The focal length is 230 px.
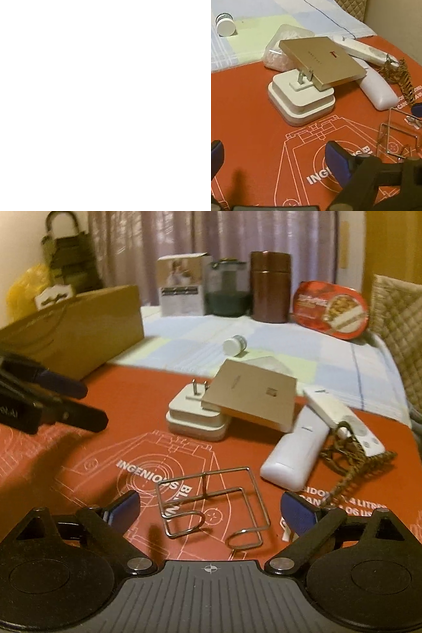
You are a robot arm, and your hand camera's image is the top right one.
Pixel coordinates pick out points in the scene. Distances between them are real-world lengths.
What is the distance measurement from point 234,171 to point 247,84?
0.121m

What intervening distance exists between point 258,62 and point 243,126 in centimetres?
11.6

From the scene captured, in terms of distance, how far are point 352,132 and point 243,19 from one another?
297 mm

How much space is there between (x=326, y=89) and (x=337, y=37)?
135 millimetres

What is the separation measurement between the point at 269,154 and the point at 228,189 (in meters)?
0.054

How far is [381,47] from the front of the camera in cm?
41.5

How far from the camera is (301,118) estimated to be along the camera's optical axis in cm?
23.7

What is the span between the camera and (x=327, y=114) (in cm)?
26.5

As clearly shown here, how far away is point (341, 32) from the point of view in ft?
1.359

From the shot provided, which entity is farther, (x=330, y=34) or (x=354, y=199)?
(x=330, y=34)

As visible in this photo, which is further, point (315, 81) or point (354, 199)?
point (315, 81)

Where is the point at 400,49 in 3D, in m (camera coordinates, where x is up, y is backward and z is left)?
(0.239, -0.940, -0.383)

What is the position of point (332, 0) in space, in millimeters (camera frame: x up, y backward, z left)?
(281, -566, -51)

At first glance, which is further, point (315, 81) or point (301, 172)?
point (315, 81)

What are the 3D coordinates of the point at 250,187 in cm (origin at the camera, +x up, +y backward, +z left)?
(-7.3, -18.5, 5.6)

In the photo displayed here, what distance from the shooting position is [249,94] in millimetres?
264

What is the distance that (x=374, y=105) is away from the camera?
0.957 feet

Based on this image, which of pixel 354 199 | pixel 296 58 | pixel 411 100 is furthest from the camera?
pixel 411 100

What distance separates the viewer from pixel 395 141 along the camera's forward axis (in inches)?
10.07

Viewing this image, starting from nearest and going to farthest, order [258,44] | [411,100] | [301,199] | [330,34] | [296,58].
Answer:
[301,199] → [296,58] → [411,100] → [258,44] → [330,34]

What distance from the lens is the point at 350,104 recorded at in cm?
28.5

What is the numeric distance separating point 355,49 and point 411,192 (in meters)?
0.295

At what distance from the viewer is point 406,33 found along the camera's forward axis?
0.890 meters
